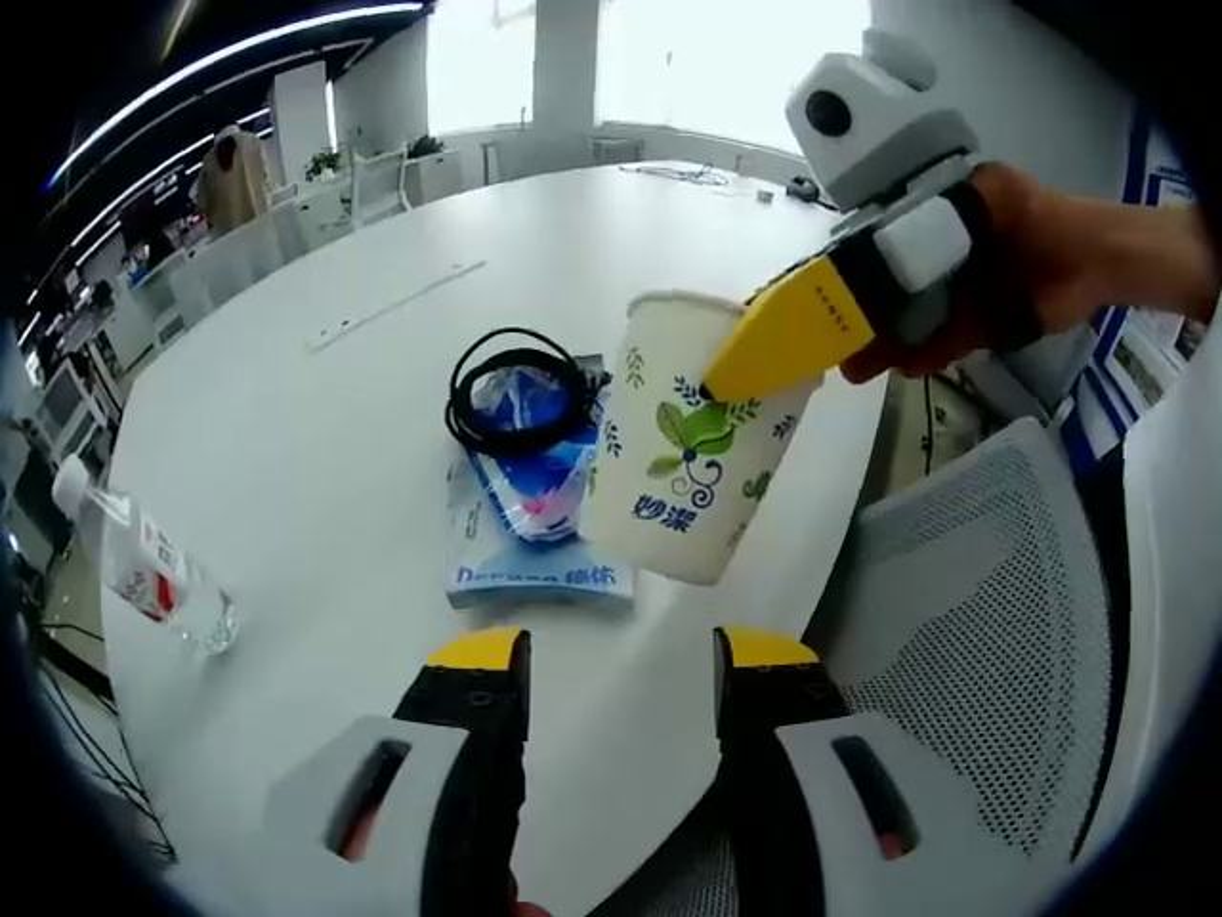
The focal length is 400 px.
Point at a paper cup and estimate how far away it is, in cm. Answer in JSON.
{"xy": [684, 467], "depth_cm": 10.9}
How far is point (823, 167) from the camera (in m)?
0.130
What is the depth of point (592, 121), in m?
2.132
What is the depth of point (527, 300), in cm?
45.3
